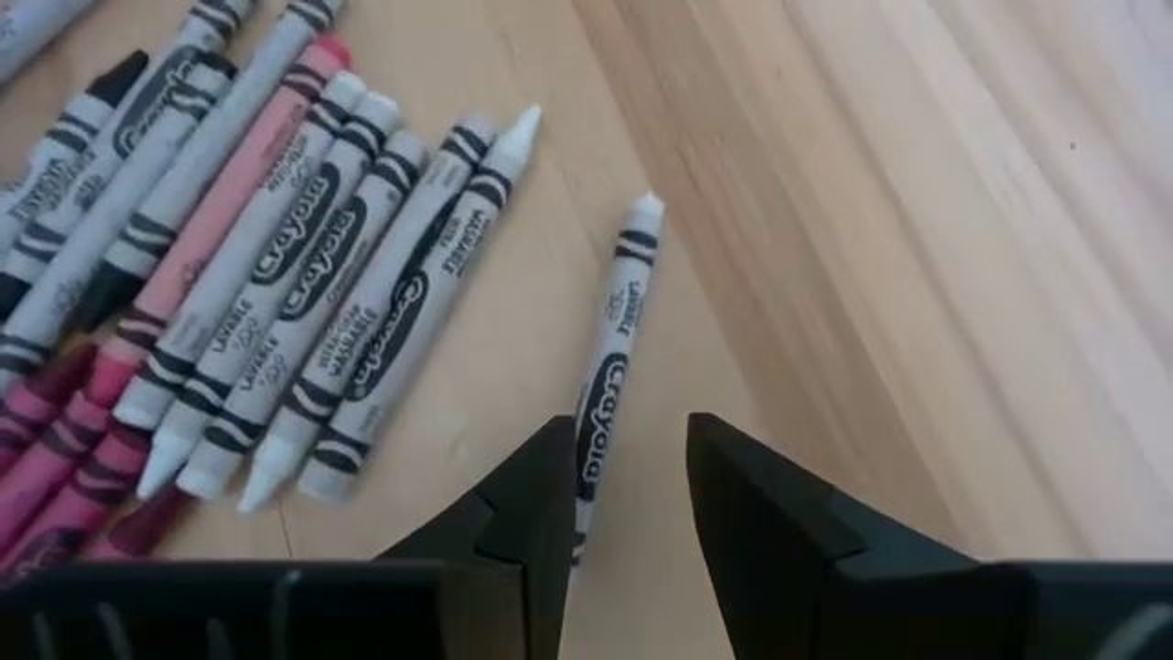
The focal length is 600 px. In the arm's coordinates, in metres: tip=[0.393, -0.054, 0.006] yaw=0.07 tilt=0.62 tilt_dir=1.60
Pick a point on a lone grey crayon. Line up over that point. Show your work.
Lone grey crayon: pixel (614, 367)
Going straight down, the gripper lands at: (632, 439)
Gap right in the picture ≈ -0.004 m
Gap up in the picture ≈ 0.013 m
Picture right, in the arm's axes = (cos(yaw), sin(yaw)) = (cos(0.07), sin(0.07)) = (0.998, 0.070)
Picture up, in the arm's axes = (-sin(yaw), cos(yaw)) = (-0.070, 0.998)
Move = gap right × picture right + gap up × picture up = -0.004 × (0.998, 0.070) + 0.013 × (-0.070, 0.998) = (-0.005, 0.013) m
Target = tip + move = (0.393, -0.054) + (-0.005, 0.013) = (0.388, -0.041) m
Distance to move = √((-0.005)² + 0.013²) = 0.014 m
Lined up already (within 0.02 m)? 0.014 < 0.02, so yes
